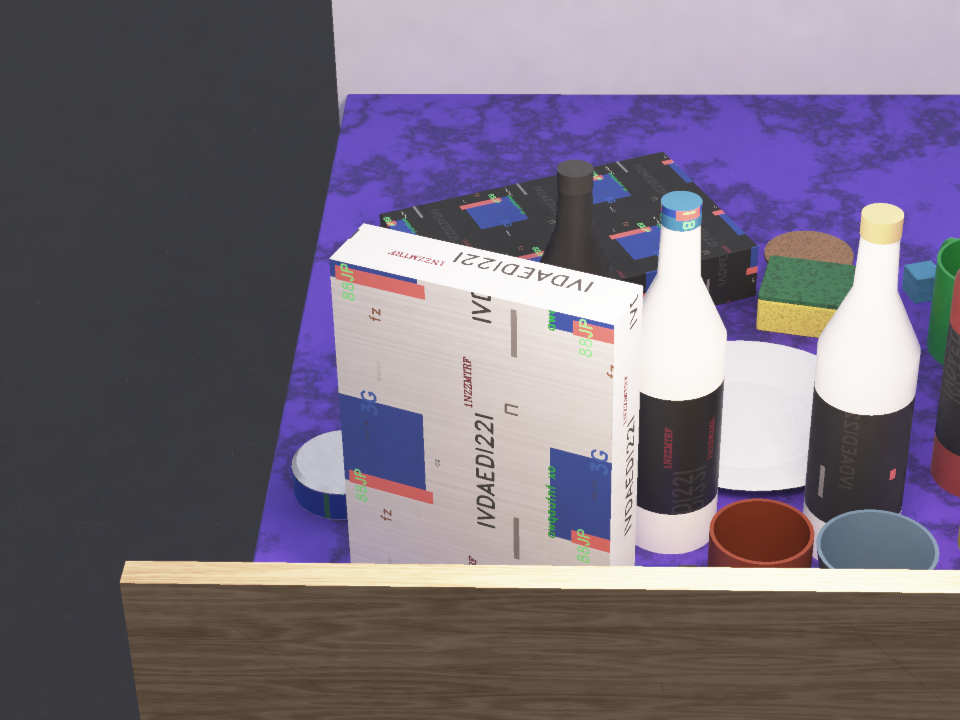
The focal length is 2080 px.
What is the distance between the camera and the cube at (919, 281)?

1.93 m

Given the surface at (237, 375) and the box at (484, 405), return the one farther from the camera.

the surface at (237, 375)

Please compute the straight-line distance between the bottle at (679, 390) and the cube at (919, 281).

0.46 m

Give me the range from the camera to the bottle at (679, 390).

1.56 m

